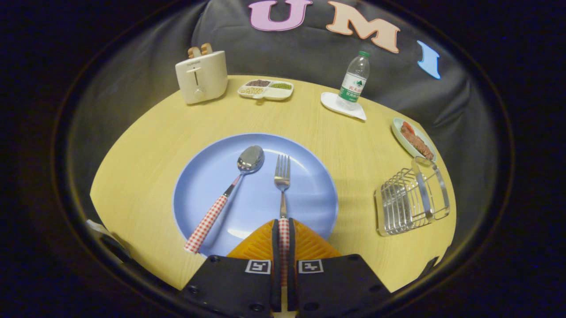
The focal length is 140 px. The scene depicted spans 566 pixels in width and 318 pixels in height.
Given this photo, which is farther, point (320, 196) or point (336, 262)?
point (320, 196)

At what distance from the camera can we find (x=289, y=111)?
1.076 feet

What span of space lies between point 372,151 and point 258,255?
0.307 m

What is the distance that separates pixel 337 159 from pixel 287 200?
0.131m

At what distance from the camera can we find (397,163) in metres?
0.269

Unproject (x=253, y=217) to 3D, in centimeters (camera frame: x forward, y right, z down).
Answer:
(16.8, -4.1, 7.7)

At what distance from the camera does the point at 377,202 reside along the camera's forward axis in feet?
0.633

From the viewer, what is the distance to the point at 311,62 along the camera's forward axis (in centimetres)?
45.7

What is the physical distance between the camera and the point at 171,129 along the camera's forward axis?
257 millimetres

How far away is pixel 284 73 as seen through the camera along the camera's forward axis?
1.733 feet

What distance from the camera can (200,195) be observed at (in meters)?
0.170

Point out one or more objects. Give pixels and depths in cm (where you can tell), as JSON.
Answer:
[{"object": "blue plate", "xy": [305, 194], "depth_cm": 19.3}, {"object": "wire cutlery holder", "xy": [411, 198]}, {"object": "fork", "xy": [282, 185], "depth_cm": 19.5}, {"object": "cream toaster", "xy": [201, 75], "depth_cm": 24.7}, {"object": "water bottle", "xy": [353, 81]}, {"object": "spoon", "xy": [251, 159], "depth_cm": 21.2}]

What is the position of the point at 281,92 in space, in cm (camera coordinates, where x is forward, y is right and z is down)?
(36.1, -1.4, -23.3)

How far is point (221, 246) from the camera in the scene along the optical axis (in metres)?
0.132

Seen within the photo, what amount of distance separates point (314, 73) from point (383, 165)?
52.6 cm

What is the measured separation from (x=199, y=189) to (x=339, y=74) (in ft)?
2.201

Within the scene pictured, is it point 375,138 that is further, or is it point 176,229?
point 375,138

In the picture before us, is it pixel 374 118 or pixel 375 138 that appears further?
pixel 374 118
